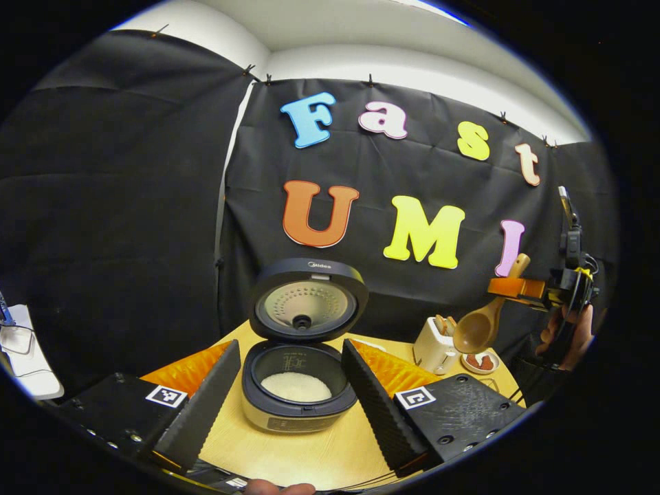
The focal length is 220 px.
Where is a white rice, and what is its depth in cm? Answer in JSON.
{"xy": [299, 387], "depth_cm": 41.9}
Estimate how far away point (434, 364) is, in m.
0.46
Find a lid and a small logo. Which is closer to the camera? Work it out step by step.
Lid: at (309, 300), depth ≈ 39.8 cm
Small logo: at (165, 396), depth ≈ 5.9 cm
Compare the depths: 5.9 < 39.8
Closer: small logo
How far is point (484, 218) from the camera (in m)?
0.69
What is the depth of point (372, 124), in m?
0.80
